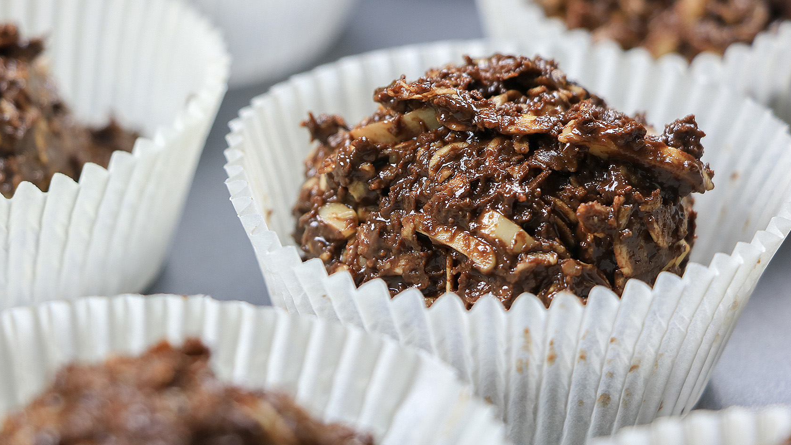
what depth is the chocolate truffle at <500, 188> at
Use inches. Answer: About 4.9 inches.
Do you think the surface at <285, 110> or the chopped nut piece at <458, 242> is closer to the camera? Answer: The chopped nut piece at <458, 242>.
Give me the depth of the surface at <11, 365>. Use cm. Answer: 11.5 centimeters from the camera.
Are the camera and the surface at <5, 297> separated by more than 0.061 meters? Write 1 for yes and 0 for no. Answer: 1
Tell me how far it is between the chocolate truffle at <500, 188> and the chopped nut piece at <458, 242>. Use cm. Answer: Somewhere around 0.6 centimeters.
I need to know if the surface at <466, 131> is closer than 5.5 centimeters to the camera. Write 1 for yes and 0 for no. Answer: 0
